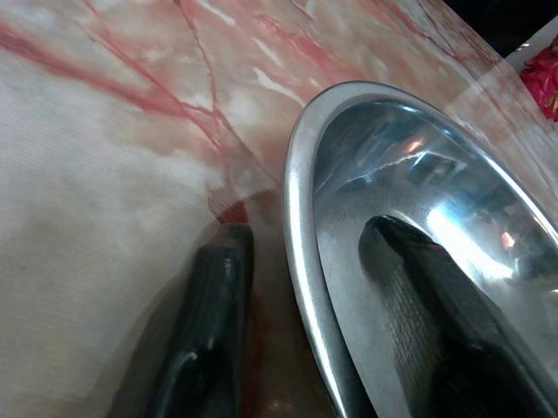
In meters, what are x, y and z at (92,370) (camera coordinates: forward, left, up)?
(0.082, 0.044, -0.037)

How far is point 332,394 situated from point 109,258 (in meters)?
0.068

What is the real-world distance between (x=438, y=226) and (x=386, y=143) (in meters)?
0.056

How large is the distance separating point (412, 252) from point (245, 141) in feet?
0.320

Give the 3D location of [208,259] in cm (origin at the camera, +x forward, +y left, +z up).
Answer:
(7.6, 1.6, -1.1)

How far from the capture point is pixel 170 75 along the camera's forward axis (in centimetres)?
15.3

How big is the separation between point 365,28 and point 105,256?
1.067 ft

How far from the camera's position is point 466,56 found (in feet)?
1.763

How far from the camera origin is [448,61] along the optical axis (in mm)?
449

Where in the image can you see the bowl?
(418,174)

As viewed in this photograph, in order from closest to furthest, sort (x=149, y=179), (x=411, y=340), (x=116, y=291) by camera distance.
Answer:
(x=411, y=340), (x=116, y=291), (x=149, y=179)

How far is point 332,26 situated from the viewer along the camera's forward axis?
0.948ft

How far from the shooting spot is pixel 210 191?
0.131 m

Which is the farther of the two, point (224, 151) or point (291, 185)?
point (224, 151)

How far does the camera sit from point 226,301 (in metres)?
0.064

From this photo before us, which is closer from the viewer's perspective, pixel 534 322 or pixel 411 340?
pixel 411 340

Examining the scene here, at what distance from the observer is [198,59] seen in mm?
168

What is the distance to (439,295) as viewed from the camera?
0.215ft
